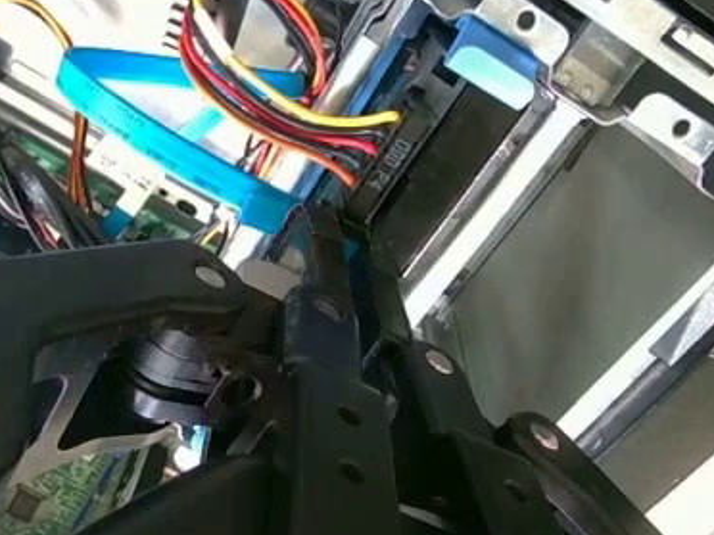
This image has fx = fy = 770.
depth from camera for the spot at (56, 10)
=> Looking through the camera, the spot at (56, 10) is about 0.288 metres away.
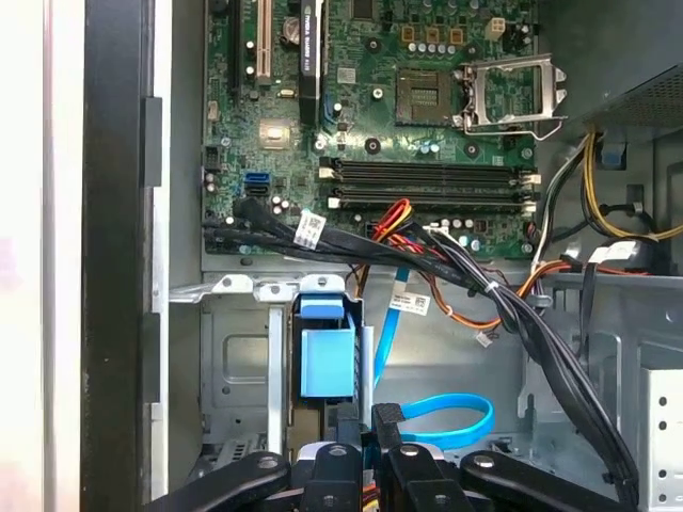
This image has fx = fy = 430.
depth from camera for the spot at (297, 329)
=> Looking through the camera, the spot at (297, 329) is about 0.168 metres away.
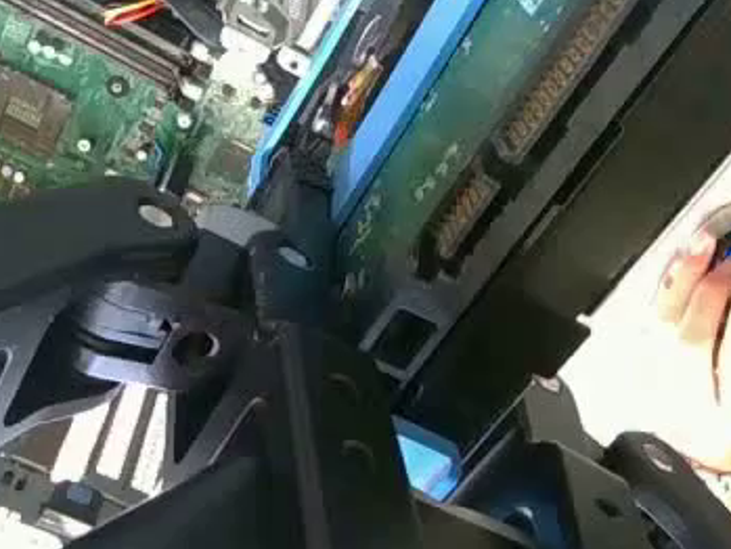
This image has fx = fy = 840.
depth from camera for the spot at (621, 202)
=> Looking through the camera, the spot at (621, 202) is about 0.117 metres away.
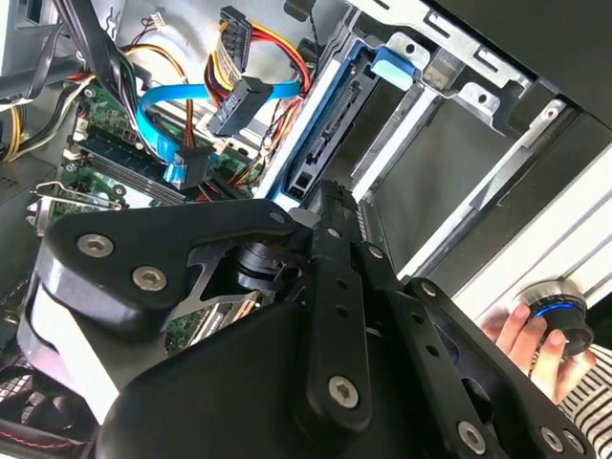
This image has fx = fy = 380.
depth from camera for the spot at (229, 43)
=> Looking through the camera, the spot at (229, 43) is about 0.166 metres away.
